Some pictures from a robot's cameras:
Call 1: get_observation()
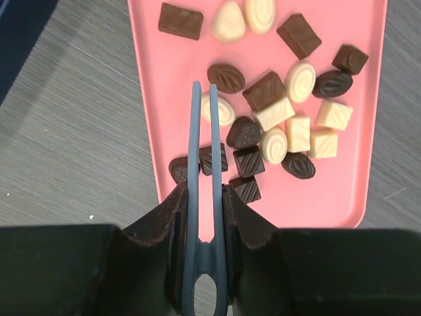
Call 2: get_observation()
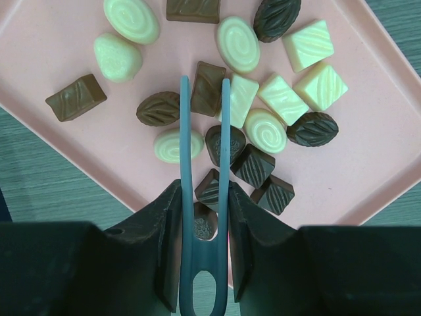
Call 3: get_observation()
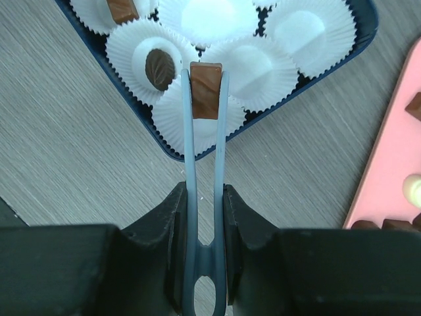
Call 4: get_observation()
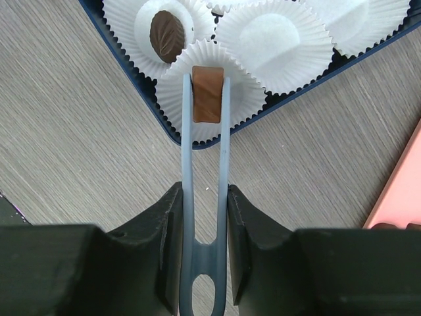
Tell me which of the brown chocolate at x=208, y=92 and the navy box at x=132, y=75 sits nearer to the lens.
The brown chocolate is in front.

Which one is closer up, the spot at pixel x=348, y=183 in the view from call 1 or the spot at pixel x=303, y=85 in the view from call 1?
The spot at pixel x=303, y=85 in the view from call 1 is closer.

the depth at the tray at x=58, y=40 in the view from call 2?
About 7.0 inches.

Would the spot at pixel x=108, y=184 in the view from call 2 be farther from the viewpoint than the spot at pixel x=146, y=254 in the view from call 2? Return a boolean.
True

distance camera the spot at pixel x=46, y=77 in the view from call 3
It's roughly 9.7 inches from the lens.

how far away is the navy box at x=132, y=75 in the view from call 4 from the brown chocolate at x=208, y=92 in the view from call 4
It comes to 2.2 inches.

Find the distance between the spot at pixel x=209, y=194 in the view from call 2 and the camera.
Estimated at 7.9 inches.

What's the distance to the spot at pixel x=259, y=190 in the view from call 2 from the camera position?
It's 8.1 inches away.

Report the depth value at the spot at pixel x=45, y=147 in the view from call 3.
Maybe 10.2 inches.

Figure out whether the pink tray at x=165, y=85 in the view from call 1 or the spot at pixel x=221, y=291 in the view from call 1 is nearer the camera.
The spot at pixel x=221, y=291 in the view from call 1, by the look of it.

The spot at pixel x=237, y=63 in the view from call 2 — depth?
The camera is 6.8 inches from the spot at pixel x=237, y=63 in the view from call 2.

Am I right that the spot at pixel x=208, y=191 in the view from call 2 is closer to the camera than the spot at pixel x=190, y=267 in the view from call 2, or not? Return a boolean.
False

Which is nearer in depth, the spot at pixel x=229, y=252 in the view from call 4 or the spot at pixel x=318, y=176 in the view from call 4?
The spot at pixel x=229, y=252 in the view from call 4, it seems.

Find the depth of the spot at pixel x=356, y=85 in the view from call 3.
Its depth is about 9.4 inches.

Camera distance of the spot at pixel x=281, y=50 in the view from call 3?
About 8.1 inches.

